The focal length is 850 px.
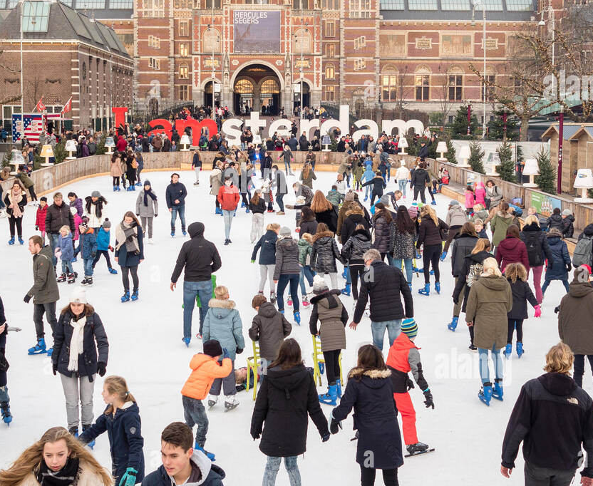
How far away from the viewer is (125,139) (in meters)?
32.2

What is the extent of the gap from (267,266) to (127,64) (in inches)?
2123

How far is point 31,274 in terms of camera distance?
13.9 m

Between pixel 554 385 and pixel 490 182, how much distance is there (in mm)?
14452

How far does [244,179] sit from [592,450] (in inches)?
609

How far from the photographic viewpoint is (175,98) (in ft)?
225

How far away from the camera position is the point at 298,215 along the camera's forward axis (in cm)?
1522

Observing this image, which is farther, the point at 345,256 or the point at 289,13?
the point at 289,13

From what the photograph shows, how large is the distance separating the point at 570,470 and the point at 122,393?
8.95 feet

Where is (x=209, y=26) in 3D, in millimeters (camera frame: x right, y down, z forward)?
(-6868, -17087, 66136)

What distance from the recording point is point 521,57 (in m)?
63.3

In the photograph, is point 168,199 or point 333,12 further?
point 333,12

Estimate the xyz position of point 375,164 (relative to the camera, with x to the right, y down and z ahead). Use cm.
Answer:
(217, -216, 2348)

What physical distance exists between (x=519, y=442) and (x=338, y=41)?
212 feet

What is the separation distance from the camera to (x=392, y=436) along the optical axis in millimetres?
5568

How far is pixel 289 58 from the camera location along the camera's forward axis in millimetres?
65162

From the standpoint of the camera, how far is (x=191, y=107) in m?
61.4

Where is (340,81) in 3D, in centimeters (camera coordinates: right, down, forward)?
(347, -1280, 6712)

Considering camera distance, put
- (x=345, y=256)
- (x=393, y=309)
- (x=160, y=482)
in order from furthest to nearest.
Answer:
(x=345, y=256) → (x=393, y=309) → (x=160, y=482)

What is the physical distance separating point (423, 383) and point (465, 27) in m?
66.9

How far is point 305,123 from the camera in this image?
147ft

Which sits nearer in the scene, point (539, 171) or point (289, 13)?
point (539, 171)

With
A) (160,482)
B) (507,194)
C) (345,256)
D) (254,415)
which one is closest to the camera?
(160,482)
